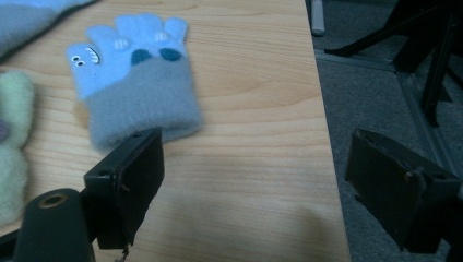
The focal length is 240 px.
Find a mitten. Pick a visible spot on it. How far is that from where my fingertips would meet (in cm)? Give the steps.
Where the fingertips would meet: at (249, 144), depth ≈ 11.2 cm
Mitten: at (130, 69), depth ≈ 14.9 cm
Ahead = object depth − fingertip depth = 14.9 − 11.2 = 3.7 cm
Right of the fingertips ≈ -7.2 cm
Down from the fingertips ≈ -4.5 cm
Total distance = √(ahead² + right² + down²) = √(3.7² + (-7.2)² + (-4.5)²) = 9.3 cm
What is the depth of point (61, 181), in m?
0.115
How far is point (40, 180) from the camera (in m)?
0.114
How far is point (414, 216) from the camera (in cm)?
6.3
